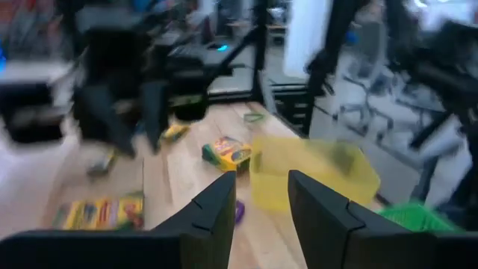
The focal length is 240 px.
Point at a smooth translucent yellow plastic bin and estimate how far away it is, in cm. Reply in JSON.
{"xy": [332, 161], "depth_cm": 45.6}
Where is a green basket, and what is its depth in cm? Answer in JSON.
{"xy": [408, 215], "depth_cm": 30.9}
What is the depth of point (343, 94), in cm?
333.7
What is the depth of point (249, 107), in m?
0.781
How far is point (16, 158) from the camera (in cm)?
47.2
